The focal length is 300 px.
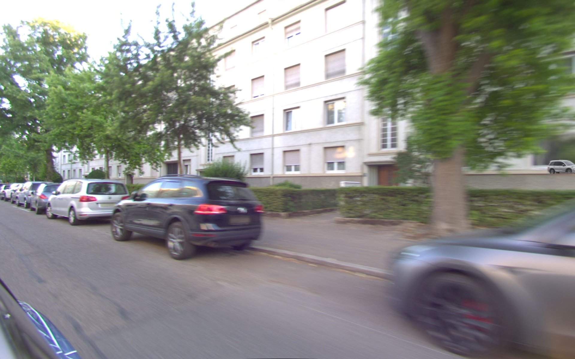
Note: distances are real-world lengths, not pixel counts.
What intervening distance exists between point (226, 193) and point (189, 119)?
34.1ft

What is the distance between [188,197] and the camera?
19.9 ft

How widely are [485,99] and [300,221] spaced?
702cm

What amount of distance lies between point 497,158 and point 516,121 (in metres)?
1.82

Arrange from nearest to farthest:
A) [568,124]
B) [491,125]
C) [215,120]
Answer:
[568,124] → [491,125] → [215,120]

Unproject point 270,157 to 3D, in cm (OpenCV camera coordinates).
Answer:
(-97, -154, 2282)

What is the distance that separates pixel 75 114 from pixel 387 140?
71.5ft

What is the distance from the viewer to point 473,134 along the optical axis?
22.4 ft

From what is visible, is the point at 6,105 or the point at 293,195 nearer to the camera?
the point at 293,195

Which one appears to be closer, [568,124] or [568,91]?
[568,91]

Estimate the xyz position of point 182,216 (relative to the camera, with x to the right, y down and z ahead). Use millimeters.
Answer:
(-1933, 711, 5766)

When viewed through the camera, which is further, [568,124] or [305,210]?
[305,210]

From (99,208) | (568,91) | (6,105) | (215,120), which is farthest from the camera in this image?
(6,105)

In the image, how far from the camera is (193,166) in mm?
29724

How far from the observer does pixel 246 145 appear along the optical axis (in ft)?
80.7

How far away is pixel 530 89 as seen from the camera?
22.6 feet

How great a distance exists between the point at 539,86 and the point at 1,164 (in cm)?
6450

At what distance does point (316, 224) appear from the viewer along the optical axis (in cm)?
1050

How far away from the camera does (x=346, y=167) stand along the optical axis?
18484 mm

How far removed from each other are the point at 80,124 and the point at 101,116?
5.86 feet

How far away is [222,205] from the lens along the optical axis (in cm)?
592

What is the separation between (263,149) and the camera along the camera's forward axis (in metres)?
23.3

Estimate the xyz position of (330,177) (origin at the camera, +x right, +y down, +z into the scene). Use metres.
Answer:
(3.04, -0.05, 19.20)
